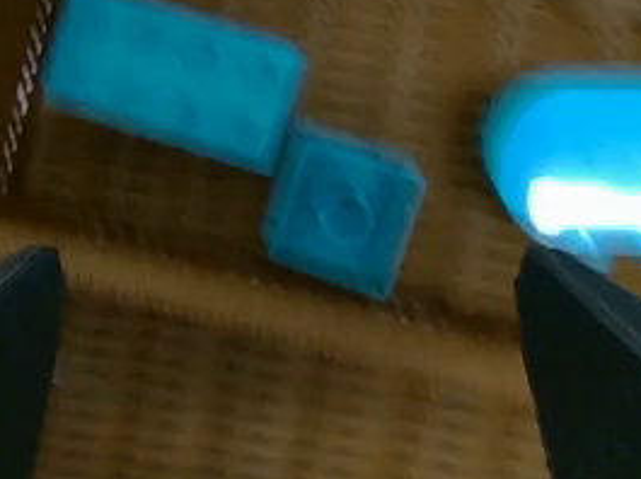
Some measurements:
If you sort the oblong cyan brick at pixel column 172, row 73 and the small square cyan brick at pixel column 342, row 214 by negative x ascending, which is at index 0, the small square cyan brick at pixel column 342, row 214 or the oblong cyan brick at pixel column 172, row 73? The small square cyan brick.
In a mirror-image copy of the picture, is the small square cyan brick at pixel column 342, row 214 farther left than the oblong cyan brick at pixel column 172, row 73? Yes.
